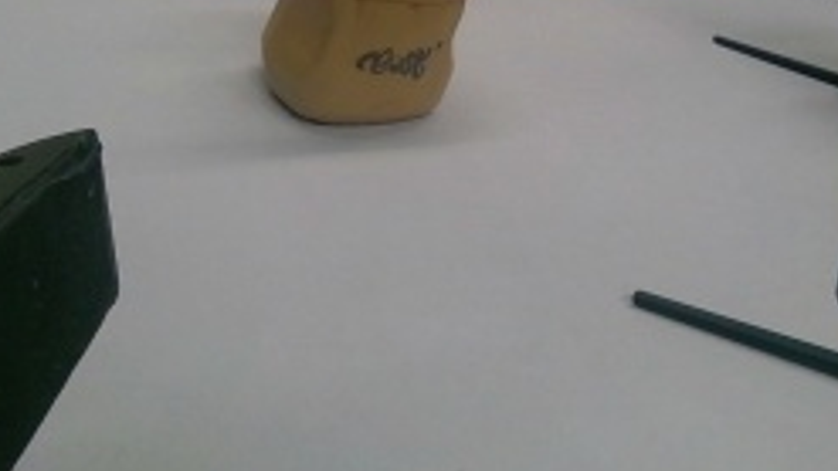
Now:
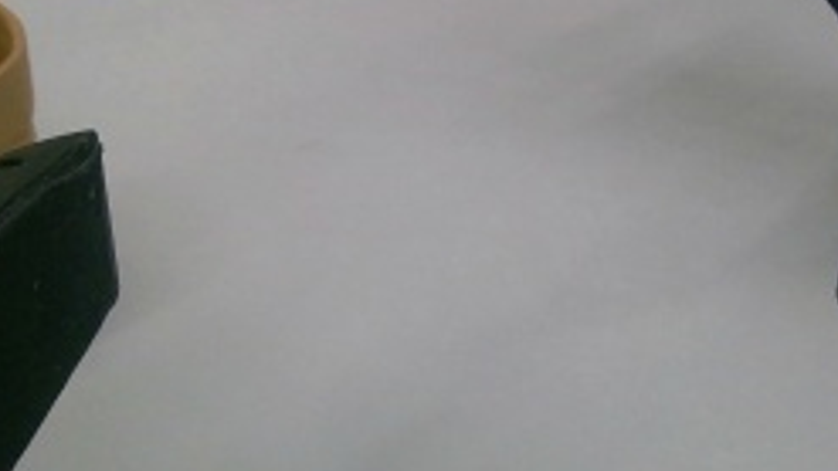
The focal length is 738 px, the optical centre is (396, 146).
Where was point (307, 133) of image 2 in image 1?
[586, 85]
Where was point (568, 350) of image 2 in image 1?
[768, 237]
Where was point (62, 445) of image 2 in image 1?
[445, 180]
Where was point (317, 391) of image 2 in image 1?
[595, 203]
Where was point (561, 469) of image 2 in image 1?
[756, 284]
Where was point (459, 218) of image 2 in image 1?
[694, 154]
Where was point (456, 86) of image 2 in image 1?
[696, 87]
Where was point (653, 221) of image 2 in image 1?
out of view
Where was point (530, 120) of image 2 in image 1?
[753, 119]
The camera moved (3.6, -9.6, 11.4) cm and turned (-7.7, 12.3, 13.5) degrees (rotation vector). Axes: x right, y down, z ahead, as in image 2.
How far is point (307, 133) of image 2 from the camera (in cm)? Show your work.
In image 1: (586, 85)
Lens distortion: small
Corrected for the turn = (586, 85) rotated by (7.7, -12.3, -13.5) degrees = (396, -37)
Disparity in y = -37 - 133 = -170 px
Pixels from centre = -37 - 146 = -183 px
Depth = (focal length * move down - pixels from centre * move ahead) / disparity = (738 * (-9.6) - (-183) * 11.4) / (-170) = (-7084.8 - (-2086.2)) / (-170) = -4998.6 / (-170) = 29.4 cm
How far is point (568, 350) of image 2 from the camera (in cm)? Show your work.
In image 1: (768, 237)
Lens distortion: small
Corrected for the turn = (768, 237) rotated by (7.7, -12.3, -13.5) degrees = (586, 70)
Disparity in y = 70 - 350 = -280 px
Pixels from centre = 70 - 146 = -76 px
Depth = (focal length * move down - pixels from centre * move ahead) / disparity = (738 * (-9.6) - (-76) * 11.4) / (-280) = (-7084.8 - (-866.4)) / (-280) = -6218.4 / (-280) = 22.2 cm
